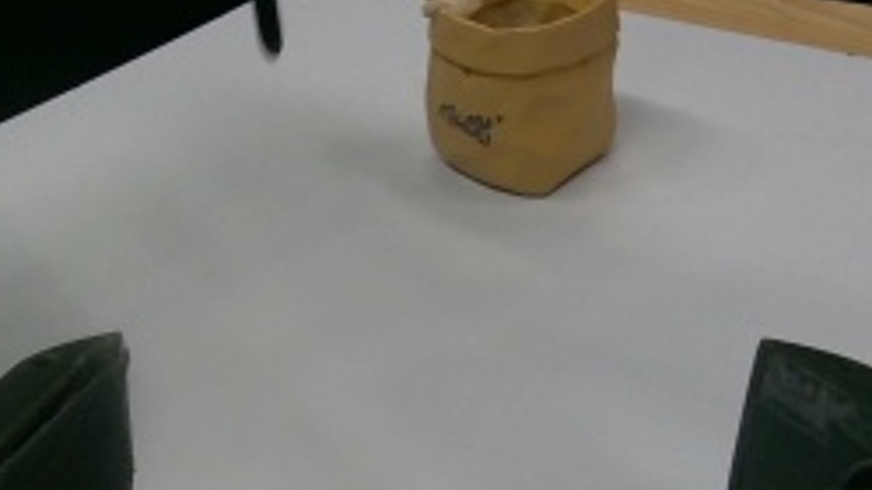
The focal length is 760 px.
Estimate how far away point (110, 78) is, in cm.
53.6
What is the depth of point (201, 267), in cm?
34.8
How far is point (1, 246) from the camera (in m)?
0.399
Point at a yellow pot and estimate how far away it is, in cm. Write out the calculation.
Position in the image: (520, 71)
Edge pixels: (428, 59), (614, 59)
Size in pixels = 614 - 428 = 186 px
True size ≈ 7.6 cm
Distance = focal length · true size / size in pixels = 760 · 7.6 / 186 = 31.1 cm
